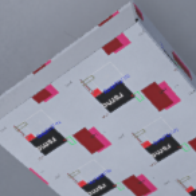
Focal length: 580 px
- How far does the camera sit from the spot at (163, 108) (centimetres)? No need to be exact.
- 41 cm
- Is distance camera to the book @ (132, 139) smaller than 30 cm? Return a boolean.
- false
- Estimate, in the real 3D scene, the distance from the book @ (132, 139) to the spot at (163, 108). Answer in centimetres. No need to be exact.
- 3 cm
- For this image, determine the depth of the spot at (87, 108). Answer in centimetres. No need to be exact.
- 40 cm
